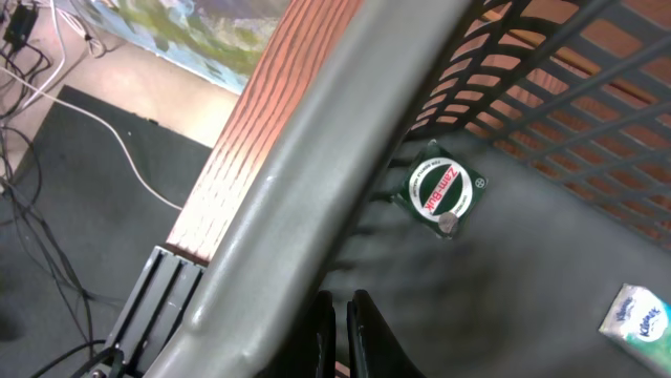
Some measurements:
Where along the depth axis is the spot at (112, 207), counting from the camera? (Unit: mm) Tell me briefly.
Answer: Approximately 1103 millimetres.
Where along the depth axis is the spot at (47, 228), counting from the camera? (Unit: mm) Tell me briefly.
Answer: Approximately 1085 millimetres.
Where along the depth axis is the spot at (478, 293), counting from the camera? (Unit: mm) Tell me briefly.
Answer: Approximately 312 millimetres.
